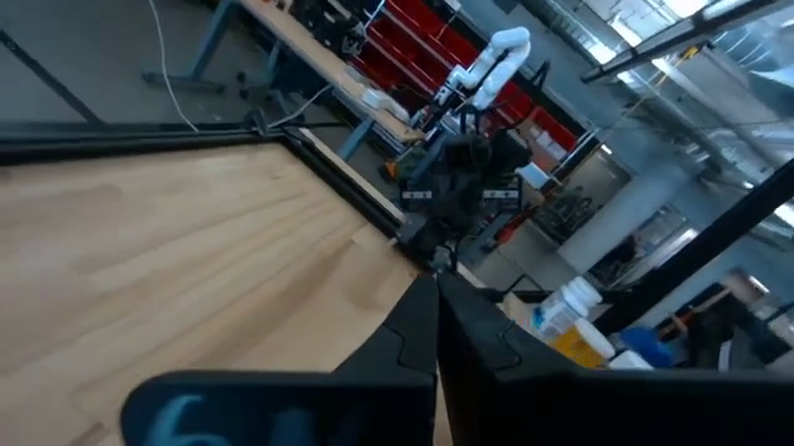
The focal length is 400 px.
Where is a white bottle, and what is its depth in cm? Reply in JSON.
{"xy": [566, 305], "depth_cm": 48.3}
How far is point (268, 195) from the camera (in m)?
0.636
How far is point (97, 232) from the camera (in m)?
0.377
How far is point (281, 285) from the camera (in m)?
0.494
